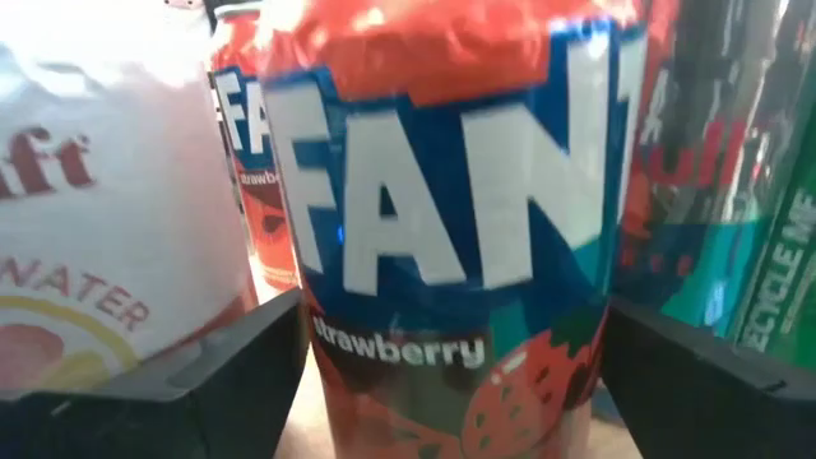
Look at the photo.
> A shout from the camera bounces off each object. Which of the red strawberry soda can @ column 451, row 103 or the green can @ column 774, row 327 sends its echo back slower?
the green can
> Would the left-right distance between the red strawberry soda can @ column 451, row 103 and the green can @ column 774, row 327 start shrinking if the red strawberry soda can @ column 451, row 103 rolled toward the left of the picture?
no
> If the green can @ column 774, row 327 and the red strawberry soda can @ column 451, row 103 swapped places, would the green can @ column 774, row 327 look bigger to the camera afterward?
yes
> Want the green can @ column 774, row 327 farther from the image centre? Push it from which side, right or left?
left
